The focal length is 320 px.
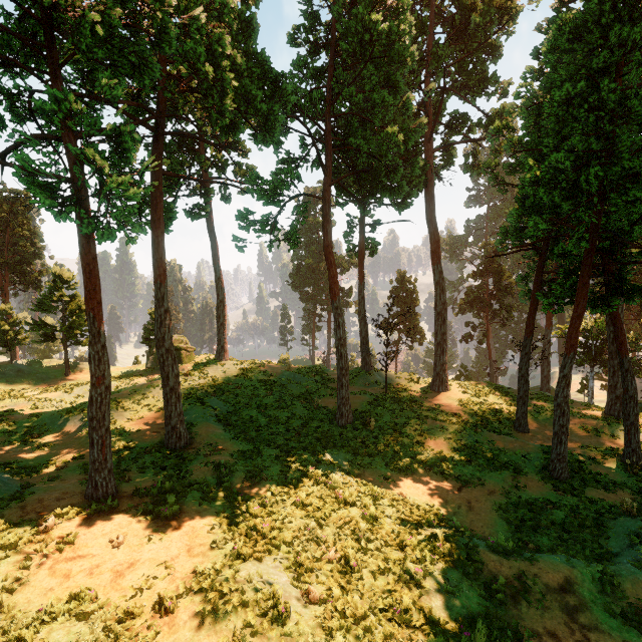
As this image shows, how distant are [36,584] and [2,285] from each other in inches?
2020

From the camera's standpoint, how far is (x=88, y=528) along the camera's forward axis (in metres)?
8.97

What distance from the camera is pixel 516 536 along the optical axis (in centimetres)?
1195

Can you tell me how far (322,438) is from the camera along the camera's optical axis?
1762cm

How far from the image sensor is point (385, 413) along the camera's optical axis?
20.6 meters

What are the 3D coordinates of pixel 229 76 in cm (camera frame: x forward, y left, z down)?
(1211, 346, -921)

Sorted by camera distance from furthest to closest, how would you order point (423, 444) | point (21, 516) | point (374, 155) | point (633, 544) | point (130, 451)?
point (374, 155), point (423, 444), point (130, 451), point (633, 544), point (21, 516)

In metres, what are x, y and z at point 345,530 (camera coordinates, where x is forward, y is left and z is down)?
(10.02, -0.77, 6.53)

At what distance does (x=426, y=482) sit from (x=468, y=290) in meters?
43.8

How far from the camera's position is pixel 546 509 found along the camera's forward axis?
13.4 metres

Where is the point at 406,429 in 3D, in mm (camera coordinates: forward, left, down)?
(18984, -5072, 6437)

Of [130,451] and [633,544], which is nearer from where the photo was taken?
[633,544]

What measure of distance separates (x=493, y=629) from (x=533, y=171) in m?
14.1

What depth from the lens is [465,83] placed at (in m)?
27.2

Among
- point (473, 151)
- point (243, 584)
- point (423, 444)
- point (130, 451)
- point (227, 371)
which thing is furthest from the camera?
point (473, 151)

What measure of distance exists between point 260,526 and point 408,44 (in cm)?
2363

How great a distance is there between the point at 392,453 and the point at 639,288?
1410cm

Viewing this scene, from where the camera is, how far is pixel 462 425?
1970 centimetres

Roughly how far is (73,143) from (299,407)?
646 inches

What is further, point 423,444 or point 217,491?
point 423,444

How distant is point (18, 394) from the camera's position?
1025 inches

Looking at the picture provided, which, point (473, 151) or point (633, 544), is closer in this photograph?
point (633, 544)

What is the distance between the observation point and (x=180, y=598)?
6785 mm
